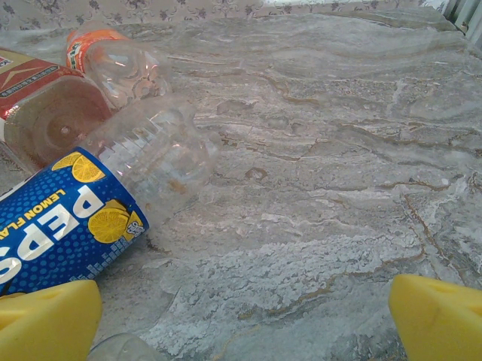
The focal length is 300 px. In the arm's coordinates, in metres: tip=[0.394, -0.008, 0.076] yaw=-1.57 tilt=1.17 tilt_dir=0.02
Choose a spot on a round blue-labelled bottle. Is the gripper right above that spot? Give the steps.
Round blue-labelled bottle: at (68, 226)
Where the gripper would land: (251, 340)
Offset right in the image ≈ -0.074 m
Offset up in the image ≈ 0.033 m
Image right, in the arm's axes = (cos(yaw), sin(yaw)) = (cos(-1.57), sin(-1.57)) = (0.001, -1.000)
Image up, in the arm's axes = (-sin(yaw), cos(yaw)) = (1.000, 0.001)
Move = offset right * image right + offset up * image up = -0.074 * (0.001, -1.000) + 0.033 * (1.000, 0.001) = (0.033, 0.074) m
Goal = tip + move = (0.394, -0.008) + (0.033, 0.074) = (0.427, 0.066) m
Distance to move = sqrt(0.033^2 + 0.074^2) = 0.081 m
Lined up (within 0.02 m)? 0.081 >= 0.02, so no
